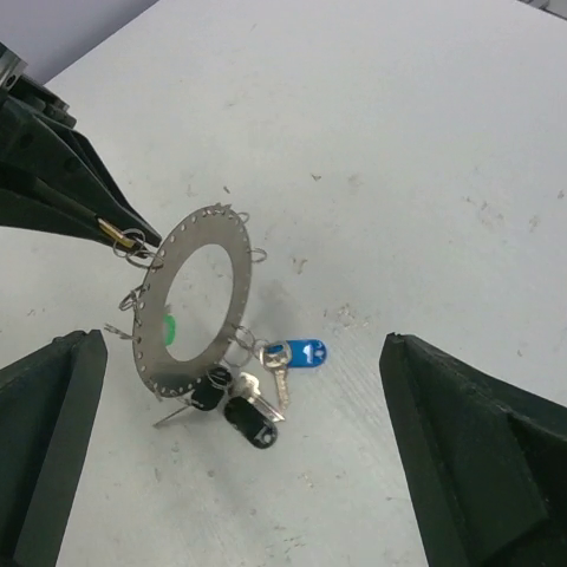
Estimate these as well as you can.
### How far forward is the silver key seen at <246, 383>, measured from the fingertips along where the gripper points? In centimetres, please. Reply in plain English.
The gripper's remaining advance to be level with the silver key seen at <246, 383> is 12.1 cm.

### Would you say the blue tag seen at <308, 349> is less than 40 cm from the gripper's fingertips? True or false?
True.

